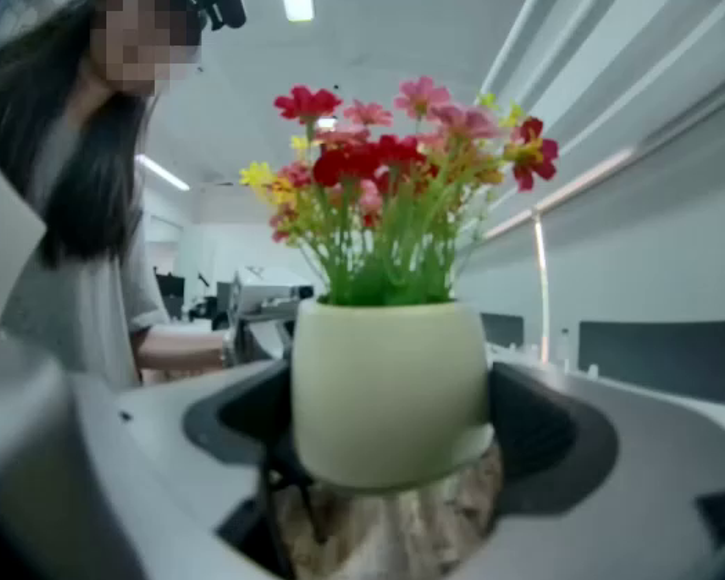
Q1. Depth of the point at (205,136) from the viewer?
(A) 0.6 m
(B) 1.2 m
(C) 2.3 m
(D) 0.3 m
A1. (C)

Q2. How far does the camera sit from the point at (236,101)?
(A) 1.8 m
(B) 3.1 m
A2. (A)

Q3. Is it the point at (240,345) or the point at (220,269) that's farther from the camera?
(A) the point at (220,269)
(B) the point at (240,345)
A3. (A)

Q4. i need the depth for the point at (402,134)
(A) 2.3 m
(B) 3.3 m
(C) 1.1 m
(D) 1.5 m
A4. (A)

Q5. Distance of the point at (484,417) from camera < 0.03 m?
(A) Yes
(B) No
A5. (B)

